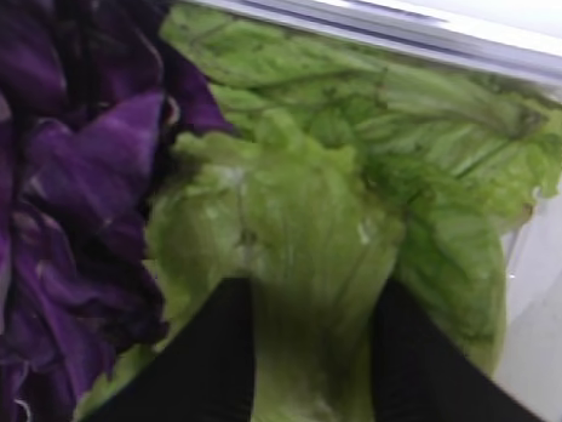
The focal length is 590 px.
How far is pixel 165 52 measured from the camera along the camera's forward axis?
128 mm

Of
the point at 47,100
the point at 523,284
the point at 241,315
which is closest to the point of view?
the point at 241,315

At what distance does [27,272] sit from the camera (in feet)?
0.50

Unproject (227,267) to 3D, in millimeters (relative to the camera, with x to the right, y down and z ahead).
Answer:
(-11, 11, 120)

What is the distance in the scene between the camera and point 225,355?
0.09 metres

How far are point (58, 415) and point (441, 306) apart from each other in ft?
0.35

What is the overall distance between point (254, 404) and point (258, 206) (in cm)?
4.5

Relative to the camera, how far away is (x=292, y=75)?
125 millimetres

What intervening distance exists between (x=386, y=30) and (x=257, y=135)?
0.04m

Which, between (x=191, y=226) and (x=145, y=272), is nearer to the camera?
(x=191, y=226)

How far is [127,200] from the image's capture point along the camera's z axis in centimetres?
13.5

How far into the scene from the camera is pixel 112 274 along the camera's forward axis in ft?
0.48

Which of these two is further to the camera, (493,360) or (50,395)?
(50,395)

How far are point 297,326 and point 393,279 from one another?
24 mm

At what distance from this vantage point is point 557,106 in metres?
0.12

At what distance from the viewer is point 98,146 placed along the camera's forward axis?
0.433 feet

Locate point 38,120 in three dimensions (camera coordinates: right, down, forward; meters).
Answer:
(-0.053, -0.020, 0.133)
